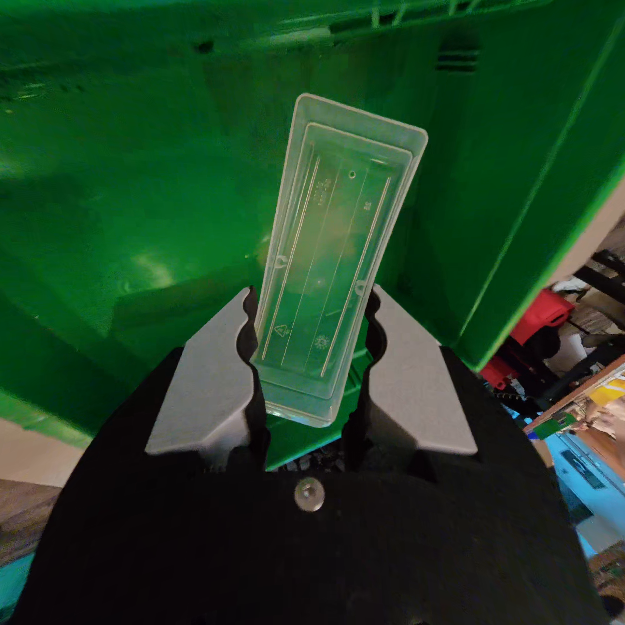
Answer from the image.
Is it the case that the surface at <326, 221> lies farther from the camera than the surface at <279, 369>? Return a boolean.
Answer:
false
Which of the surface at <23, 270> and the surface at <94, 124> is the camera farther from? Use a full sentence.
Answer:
Of the surface at <23, 270> and the surface at <94, 124>, the more remote from the camera is the surface at <23, 270>.
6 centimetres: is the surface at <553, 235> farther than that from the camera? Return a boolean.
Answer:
true
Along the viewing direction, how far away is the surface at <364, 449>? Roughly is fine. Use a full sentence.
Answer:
The depth at the surface at <364, 449> is 14 centimetres.
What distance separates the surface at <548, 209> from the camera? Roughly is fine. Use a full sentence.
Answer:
The surface at <548, 209> is at a depth of 13 centimetres.
